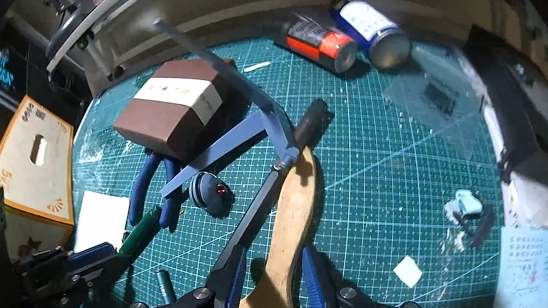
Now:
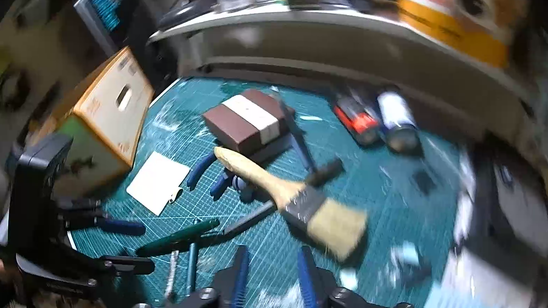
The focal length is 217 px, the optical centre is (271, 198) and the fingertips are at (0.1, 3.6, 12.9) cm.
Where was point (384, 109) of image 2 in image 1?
[352, 19]
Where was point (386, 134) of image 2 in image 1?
[367, 50]
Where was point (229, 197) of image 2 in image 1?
[189, 220]
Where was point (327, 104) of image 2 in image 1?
[274, 43]
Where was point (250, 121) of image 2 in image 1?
[174, 101]
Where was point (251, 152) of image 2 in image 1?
[193, 139]
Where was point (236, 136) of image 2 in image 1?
[163, 132]
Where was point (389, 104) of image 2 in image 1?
[356, 13]
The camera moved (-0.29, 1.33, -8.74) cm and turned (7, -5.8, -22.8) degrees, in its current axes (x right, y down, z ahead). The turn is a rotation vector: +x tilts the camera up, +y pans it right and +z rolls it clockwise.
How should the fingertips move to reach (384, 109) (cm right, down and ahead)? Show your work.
Match in image 1: (352, 19)
Lens distortion: too large to triangulate
Estimated depth ≈ 22.4 cm
Right of the camera ≈ 13.7 cm
Down from the camera ≈ -10.9 cm
From the fingertips = (right, down, depth) − fingertips = (13.7, -10.9, 22.4) − (0.1, 3.6, 12.9) = (13.6, -14.5, 9.5) cm
Between the fingers? no
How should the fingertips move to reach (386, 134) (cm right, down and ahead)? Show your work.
Match in image 1: (367, 50)
Lens distortion: too large to triangulate
Estimated depth ≈ 21.8 cm
Right of the camera ≈ 13.2 cm
Down from the camera ≈ -7.4 cm
From the fingertips = (right, down, depth) − fingertips = (13.2, -7.4, 21.8) − (0.1, 3.6, 12.9) = (13.1, -11.0, 8.9) cm
Between the fingers? no
